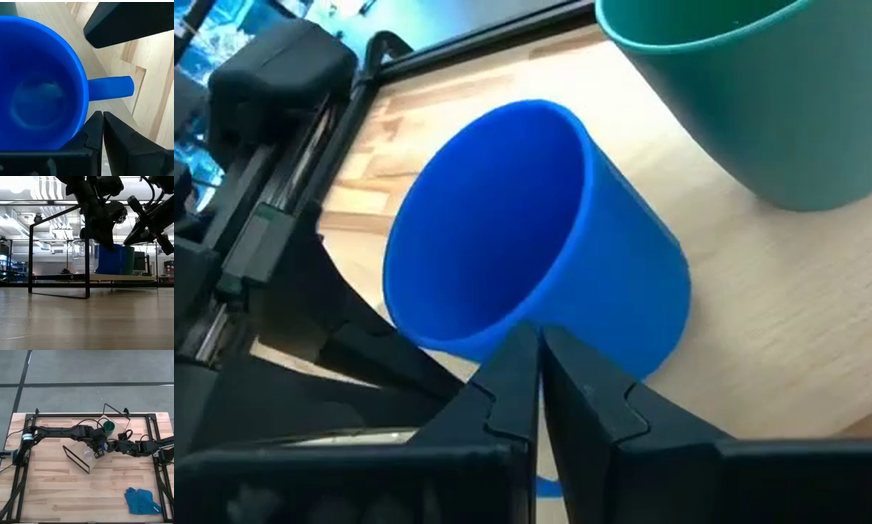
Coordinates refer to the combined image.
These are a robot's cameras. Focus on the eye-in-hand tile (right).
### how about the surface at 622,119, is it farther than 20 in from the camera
no

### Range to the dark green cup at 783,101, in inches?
4.8 in

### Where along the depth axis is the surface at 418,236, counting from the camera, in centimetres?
18.1 cm

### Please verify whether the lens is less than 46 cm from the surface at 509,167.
yes

